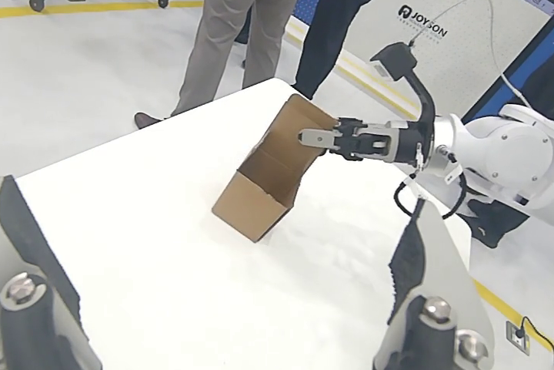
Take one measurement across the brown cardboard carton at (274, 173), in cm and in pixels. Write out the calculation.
True size ≈ 19.6 cm
Opposite edges: (237, 230), (318, 108)
Size in pixels = √((318 - 237)² + (230 - 108)²) = 146 px
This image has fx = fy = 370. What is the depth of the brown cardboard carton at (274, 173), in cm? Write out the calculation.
Depth = focal length × true size / size in pixels = 370 × 19.6 / 146 = 49.7 cm
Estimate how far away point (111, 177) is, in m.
0.490
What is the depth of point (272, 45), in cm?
144.1
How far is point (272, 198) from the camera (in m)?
0.476
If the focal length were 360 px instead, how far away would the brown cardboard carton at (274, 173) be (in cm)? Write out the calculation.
Depth = focal length × true size / size in pixels = 360 × 19.6 / 146 = 48.3 cm
